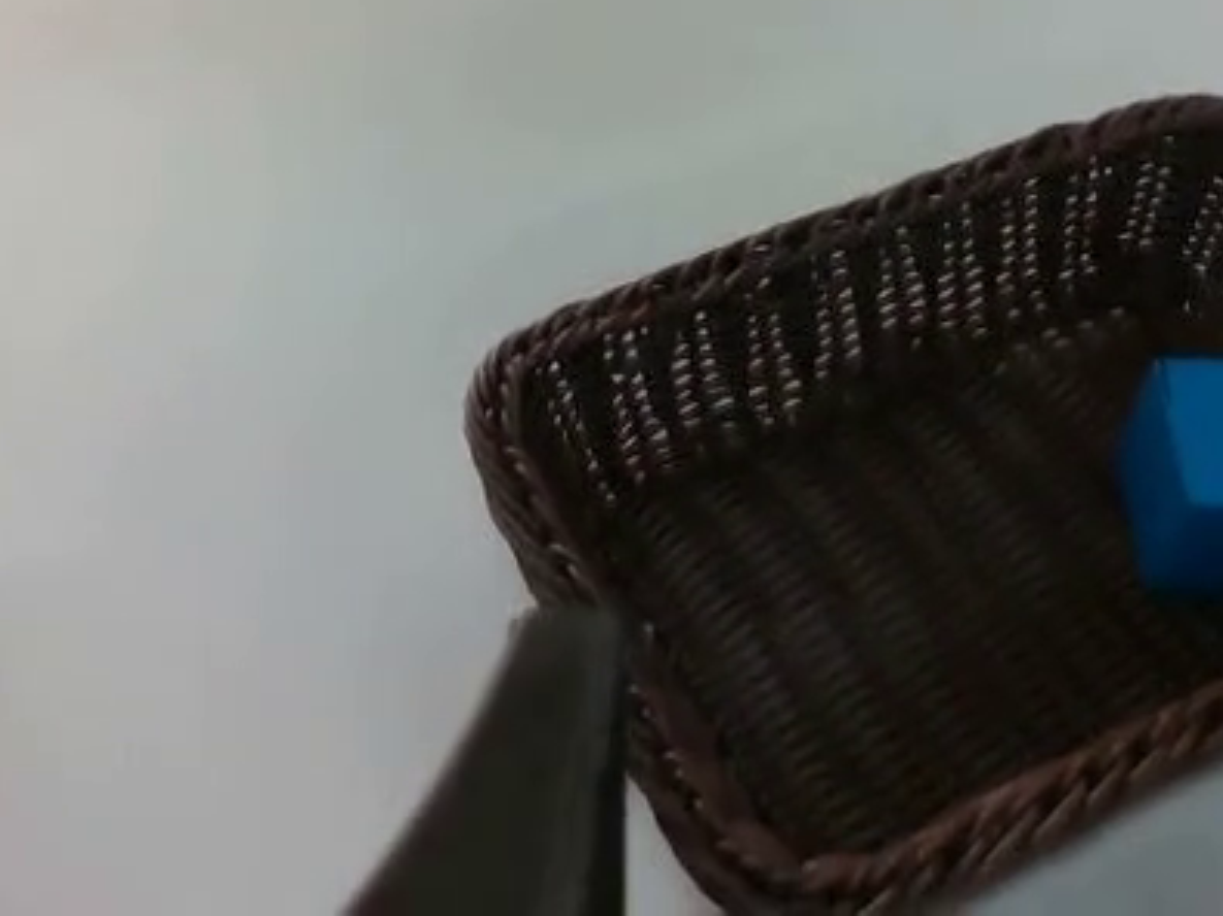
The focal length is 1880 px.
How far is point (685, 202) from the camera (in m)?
0.679
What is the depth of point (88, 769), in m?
0.525
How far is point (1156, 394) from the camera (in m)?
0.555
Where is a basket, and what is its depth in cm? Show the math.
Location: (815, 450)
Edges: (898, 190), (1194, 765)
Apparent size = sqrt((1194 - 898)^2 + (765 - 190)^2) = 647 px
Real size ≈ 19.3 cm
Distance = focal length * real size / apparent size = 1880 * 19.3 / 647 = 56.1 cm
